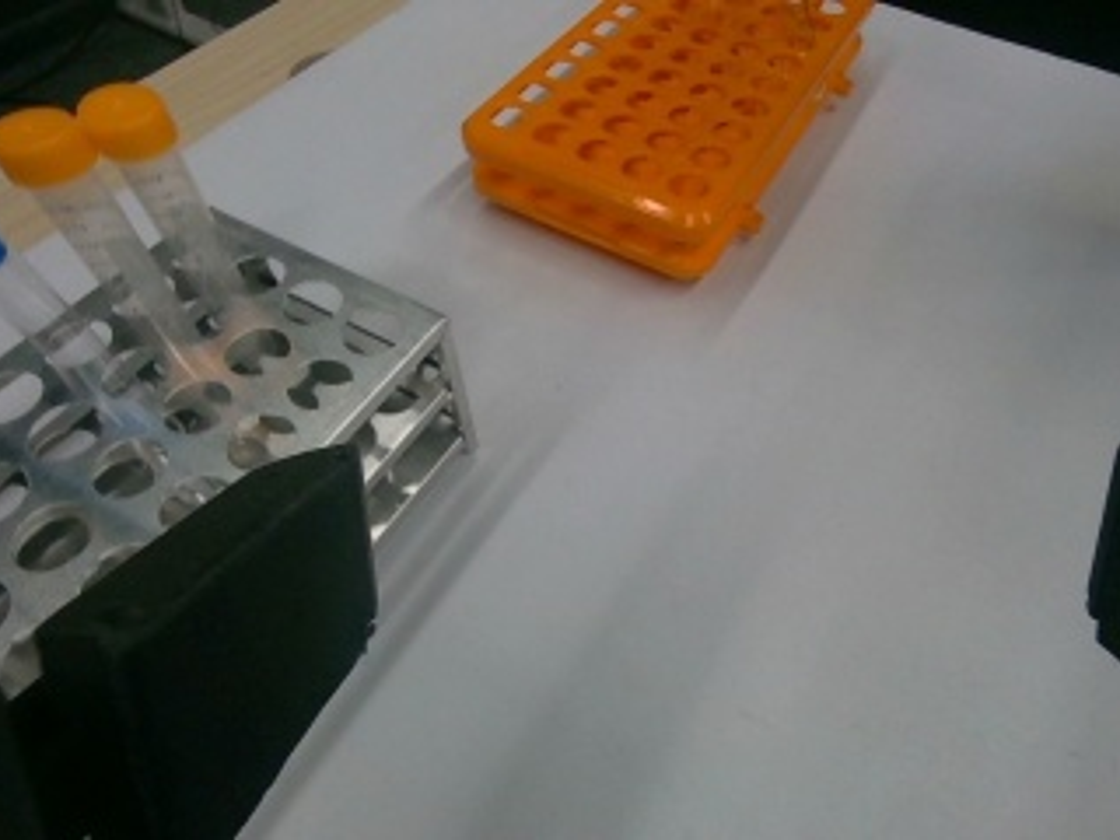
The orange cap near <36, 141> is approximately 0.8 inches in width.
